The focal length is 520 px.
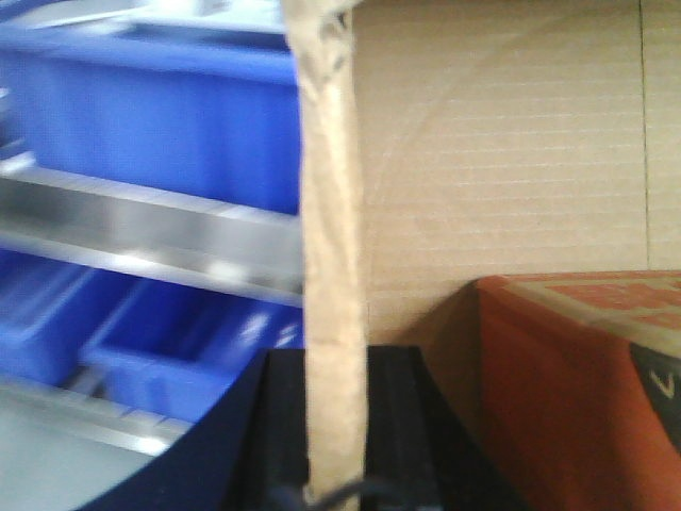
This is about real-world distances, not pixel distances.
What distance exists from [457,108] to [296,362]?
17.9 cm

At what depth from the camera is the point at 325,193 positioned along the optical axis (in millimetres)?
71

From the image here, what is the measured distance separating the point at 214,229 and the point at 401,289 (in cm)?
29.1

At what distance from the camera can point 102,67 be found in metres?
0.449

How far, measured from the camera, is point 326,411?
0.246 feet

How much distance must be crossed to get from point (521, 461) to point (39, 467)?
4.025 ft

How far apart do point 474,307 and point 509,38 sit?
12.5cm

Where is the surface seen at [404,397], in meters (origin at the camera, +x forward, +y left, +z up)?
(0.088, -0.013, -0.027)

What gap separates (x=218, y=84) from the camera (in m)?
0.434

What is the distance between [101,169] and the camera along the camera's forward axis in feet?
1.716

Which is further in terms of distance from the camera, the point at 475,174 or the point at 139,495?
the point at 475,174

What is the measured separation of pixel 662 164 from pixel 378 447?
0.239m

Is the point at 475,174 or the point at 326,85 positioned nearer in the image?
the point at 326,85

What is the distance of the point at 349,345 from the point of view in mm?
75

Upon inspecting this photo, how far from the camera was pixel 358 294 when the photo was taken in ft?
0.242

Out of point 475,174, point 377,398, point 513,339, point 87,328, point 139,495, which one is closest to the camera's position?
point 139,495

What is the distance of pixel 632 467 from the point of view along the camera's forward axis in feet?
0.385

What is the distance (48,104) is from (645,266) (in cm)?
49.3

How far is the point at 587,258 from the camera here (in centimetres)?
25.5

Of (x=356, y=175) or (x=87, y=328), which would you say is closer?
(x=356, y=175)

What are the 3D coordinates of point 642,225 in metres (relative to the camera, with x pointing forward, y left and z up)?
(0.255, -0.151, 0.004)

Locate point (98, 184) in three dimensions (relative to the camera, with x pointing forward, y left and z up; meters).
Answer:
(0.527, 0.228, 0.048)

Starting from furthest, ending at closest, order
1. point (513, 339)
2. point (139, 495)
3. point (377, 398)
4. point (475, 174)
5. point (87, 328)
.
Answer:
point (87, 328), point (475, 174), point (513, 339), point (377, 398), point (139, 495)
